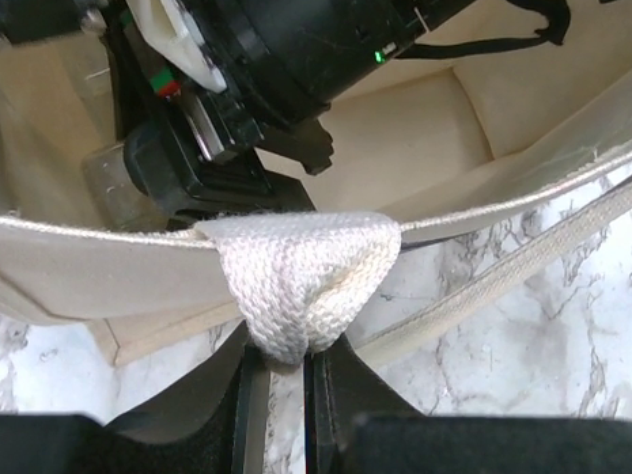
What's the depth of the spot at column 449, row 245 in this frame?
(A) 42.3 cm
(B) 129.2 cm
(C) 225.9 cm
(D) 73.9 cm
(A)
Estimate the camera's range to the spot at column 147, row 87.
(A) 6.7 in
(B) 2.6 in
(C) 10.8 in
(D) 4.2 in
(A)
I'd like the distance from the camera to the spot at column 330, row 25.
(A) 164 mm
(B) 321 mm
(A)
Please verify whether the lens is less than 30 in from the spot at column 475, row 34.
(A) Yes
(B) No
(A)
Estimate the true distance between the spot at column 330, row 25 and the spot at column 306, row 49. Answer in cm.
1.0 cm
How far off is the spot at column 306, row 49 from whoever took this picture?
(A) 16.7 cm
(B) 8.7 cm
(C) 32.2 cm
(A)
